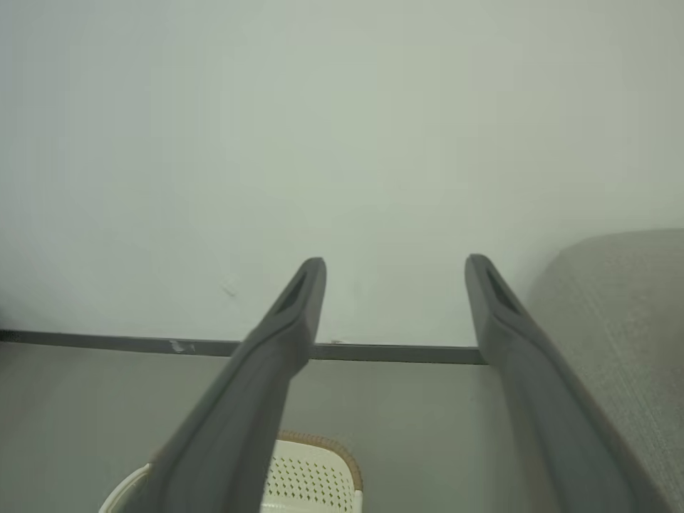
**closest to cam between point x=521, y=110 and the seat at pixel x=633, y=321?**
The seat at pixel x=633, y=321.

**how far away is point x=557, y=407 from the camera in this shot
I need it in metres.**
Approx. 0.060 metres.

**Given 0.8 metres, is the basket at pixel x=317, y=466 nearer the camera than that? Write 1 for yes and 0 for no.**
1

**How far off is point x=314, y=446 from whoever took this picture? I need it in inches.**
Approx. 17.4 inches.

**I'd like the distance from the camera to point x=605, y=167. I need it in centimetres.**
Approx. 39.7 centimetres.

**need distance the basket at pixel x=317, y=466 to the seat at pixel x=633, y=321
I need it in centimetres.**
Approx. 40.4 centimetres.

